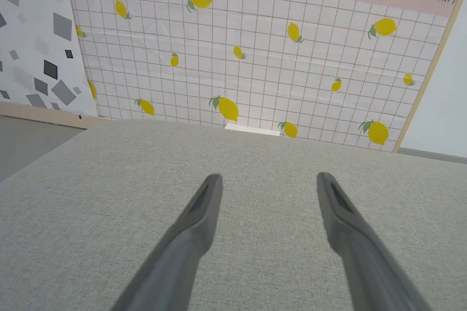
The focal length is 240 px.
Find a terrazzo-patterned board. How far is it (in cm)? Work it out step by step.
Location: (302, 64)
Endpoints: (86, 72), (427, 72)
Size in the image = 427 - 86 = 341 px
Real size ≈ 127.9 cm
Distance = focal length · real size / size in the image = 240 · 127.9 / 341 = 90.0 cm
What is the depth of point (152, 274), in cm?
6.2
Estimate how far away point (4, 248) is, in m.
0.206
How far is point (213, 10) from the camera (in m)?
0.783
